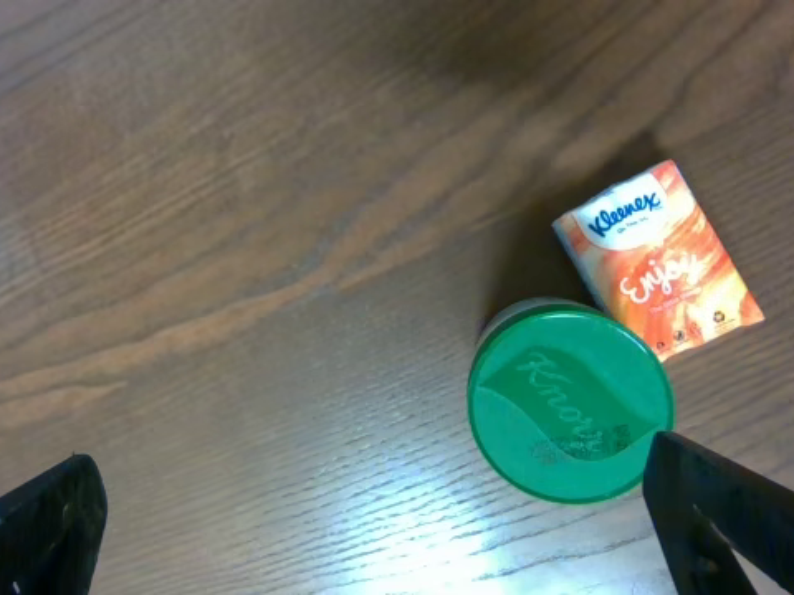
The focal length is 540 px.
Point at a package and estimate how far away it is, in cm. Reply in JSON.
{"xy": [639, 238], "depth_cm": 21.6}
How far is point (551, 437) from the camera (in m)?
0.177
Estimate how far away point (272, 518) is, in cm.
29.6
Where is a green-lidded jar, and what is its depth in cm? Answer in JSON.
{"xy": [569, 387], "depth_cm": 17.5}
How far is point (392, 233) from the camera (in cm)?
27.4
